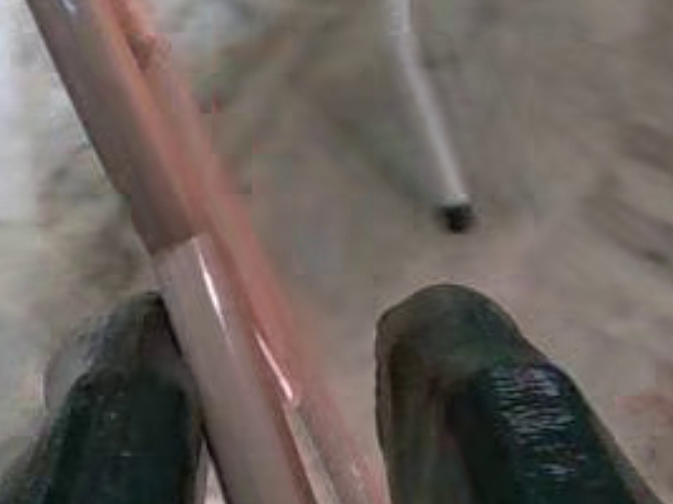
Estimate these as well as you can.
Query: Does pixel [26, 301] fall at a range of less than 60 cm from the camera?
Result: Nope.
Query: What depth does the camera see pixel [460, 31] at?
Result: The depth is 123.5 cm.
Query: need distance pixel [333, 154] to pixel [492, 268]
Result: Just about 20.3 cm.
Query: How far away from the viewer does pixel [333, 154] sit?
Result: 107.7 cm, roughly.
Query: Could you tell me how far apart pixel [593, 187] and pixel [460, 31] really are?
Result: 23.7 cm or so.
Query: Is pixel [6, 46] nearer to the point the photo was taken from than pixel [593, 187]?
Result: Yep.
